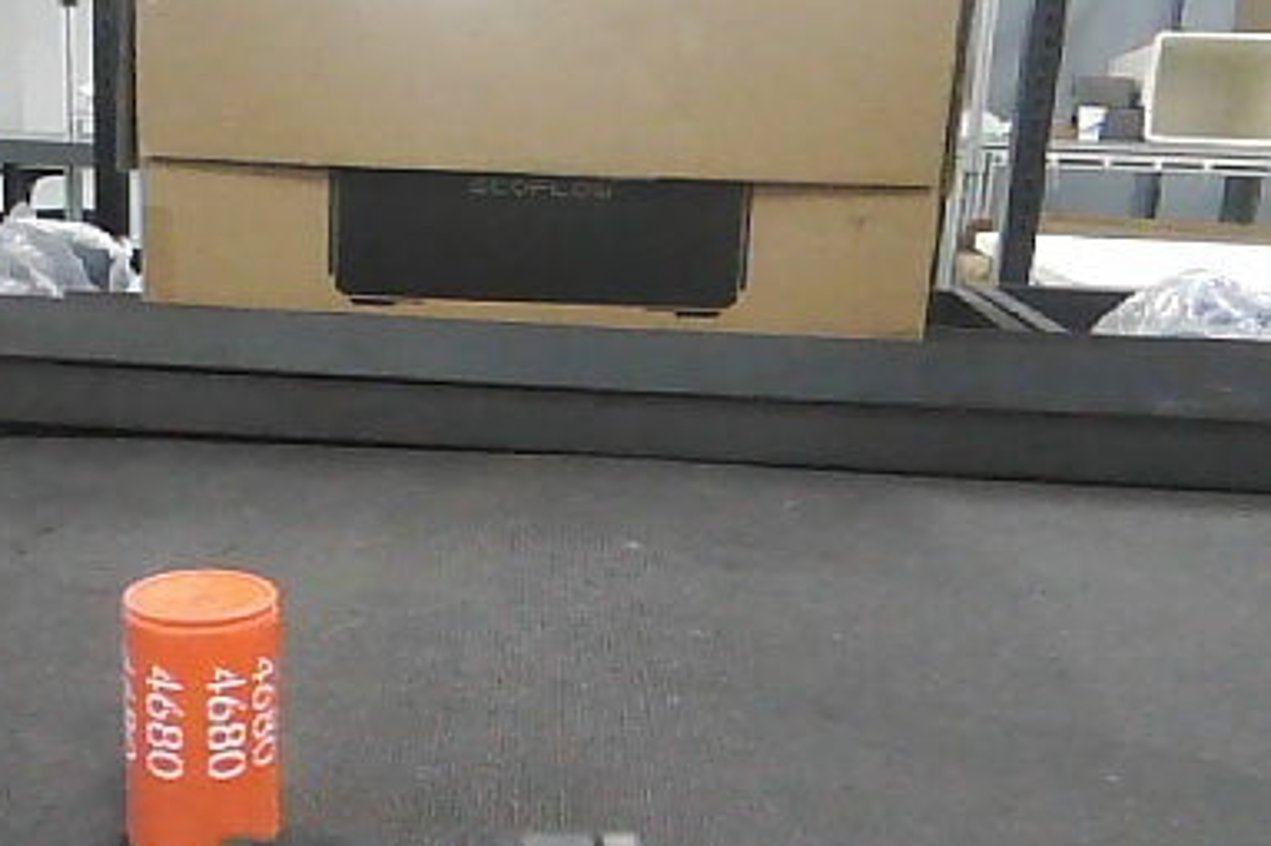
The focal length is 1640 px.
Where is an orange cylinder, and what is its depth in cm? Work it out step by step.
Location: (204, 632)
Endpoints: (124, 718), (280, 718)
Size in the image = 280 - 124 = 156 px
Real size: about 4.5 cm
Depth = focal length * real size / size in the image = 1640 * 4.5 / 156 = 47.3 cm
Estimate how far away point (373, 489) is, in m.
0.866
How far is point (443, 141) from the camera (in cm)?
94.3
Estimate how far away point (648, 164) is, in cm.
94.8
